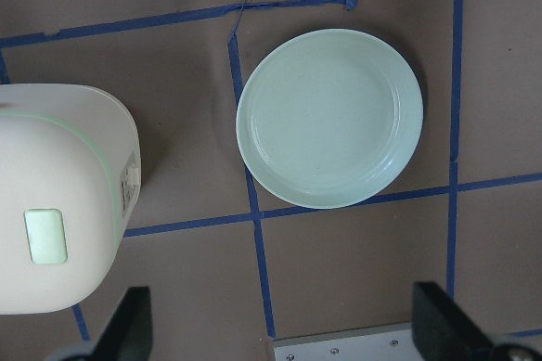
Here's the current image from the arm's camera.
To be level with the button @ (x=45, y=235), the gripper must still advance 147 millimetres.
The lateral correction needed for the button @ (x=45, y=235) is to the left.
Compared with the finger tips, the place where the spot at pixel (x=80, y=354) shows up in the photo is lower.
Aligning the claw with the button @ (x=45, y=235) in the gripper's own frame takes 157 millimetres left and 25 millimetres down.
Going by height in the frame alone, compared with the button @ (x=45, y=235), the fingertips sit lower.
